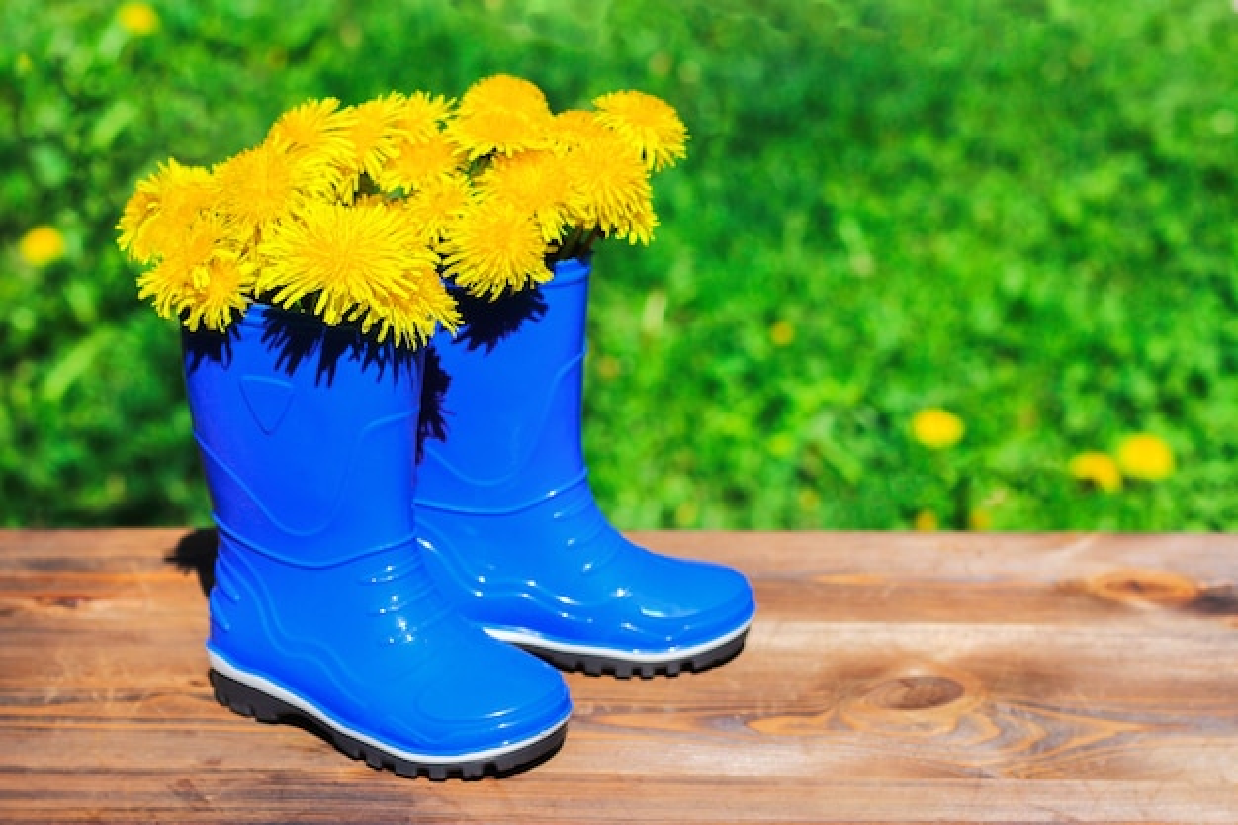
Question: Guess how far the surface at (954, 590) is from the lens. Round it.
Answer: 107 centimeters

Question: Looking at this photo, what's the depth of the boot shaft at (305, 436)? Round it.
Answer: 92 centimeters

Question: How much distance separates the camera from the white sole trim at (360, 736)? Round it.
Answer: 94 centimeters

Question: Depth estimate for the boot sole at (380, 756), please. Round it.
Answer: 94 centimeters

